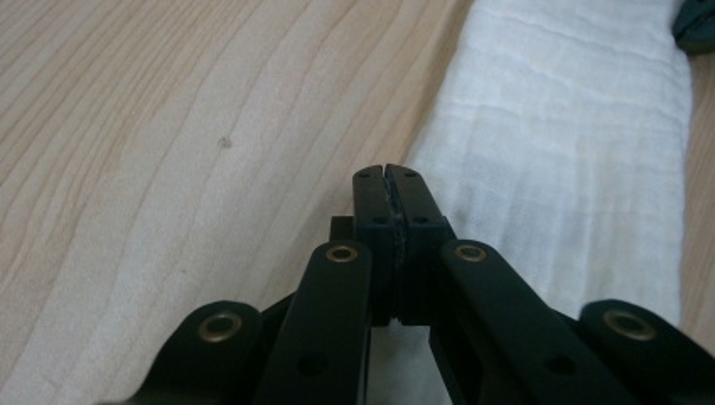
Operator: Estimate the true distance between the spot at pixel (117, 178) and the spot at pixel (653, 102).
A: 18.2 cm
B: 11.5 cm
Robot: A: 18.2 cm
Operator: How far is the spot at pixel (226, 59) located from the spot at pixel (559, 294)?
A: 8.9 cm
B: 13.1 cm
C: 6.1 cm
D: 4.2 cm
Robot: B: 13.1 cm
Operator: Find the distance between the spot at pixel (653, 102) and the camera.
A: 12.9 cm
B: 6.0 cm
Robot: A: 12.9 cm
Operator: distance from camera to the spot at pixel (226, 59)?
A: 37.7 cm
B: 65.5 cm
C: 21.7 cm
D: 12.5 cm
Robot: D: 12.5 cm
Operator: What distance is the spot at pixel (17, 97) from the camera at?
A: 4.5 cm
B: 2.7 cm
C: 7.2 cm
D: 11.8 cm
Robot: D: 11.8 cm
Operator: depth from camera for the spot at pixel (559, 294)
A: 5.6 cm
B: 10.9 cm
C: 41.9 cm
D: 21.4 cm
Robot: B: 10.9 cm
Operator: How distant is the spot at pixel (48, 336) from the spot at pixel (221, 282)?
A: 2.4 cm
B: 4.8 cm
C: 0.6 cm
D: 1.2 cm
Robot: B: 4.8 cm
